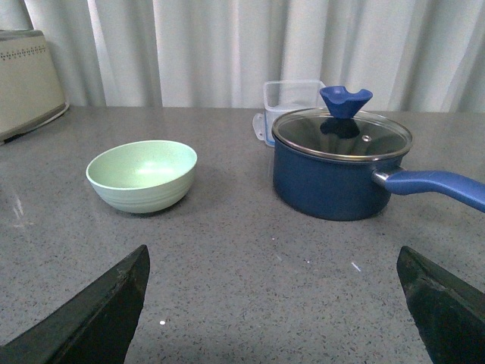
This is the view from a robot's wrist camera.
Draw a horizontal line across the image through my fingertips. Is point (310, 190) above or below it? above
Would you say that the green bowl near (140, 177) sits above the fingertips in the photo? yes
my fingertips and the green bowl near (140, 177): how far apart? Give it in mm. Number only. 357
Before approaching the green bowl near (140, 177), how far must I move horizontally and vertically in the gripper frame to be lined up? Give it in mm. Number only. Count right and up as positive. -152, -132
